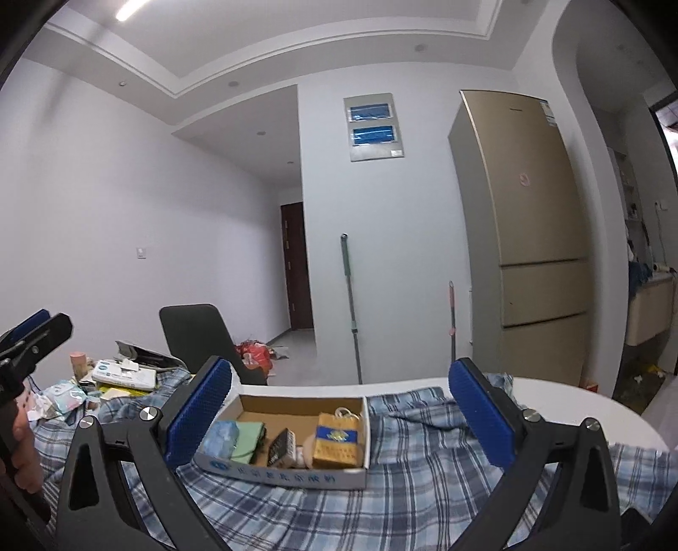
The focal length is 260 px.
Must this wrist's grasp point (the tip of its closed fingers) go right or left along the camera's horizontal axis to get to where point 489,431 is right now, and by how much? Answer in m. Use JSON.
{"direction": "right", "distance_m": 0.052}

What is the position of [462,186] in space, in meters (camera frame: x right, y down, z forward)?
(0.697, -0.536, 1.260)

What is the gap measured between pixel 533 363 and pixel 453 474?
3.139ft

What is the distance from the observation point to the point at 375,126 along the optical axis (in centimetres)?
140.9

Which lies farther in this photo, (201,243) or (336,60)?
(201,243)

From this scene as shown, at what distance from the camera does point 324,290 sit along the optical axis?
5.022 ft

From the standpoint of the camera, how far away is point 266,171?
334.9 cm

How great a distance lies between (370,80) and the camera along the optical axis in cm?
139.2

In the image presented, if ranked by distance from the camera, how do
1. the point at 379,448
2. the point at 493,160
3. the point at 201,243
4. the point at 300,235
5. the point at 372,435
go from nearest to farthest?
the point at 379,448
the point at 372,435
the point at 493,160
the point at 201,243
the point at 300,235

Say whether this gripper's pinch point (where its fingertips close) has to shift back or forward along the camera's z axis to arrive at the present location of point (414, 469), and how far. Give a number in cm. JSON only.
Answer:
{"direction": "forward", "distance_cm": 13.4}

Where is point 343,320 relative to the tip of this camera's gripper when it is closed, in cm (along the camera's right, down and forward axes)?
(3.3, 18.0, 138.6)

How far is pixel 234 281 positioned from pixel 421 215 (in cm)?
225.5

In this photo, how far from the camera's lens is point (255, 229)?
11.341 ft

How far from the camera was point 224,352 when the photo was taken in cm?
104.7

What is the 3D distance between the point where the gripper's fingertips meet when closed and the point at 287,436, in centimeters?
25.3

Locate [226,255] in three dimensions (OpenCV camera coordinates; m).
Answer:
(-1.248, -0.312, 2.733)

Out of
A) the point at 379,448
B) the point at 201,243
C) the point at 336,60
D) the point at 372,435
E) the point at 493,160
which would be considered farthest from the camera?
the point at 201,243

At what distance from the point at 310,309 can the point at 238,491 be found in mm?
4085

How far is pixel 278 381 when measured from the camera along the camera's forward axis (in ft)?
7.679

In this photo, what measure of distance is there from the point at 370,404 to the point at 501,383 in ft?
0.886

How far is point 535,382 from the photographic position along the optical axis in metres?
0.403

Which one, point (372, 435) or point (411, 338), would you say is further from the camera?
point (411, 338)

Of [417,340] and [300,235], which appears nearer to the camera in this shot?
[417,340]

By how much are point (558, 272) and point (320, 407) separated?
3.552 feet

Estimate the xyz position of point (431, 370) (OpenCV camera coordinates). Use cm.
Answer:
(55.7, 51.9, 142.3)

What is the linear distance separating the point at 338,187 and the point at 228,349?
108.7 centimetres

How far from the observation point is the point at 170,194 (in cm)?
184.2
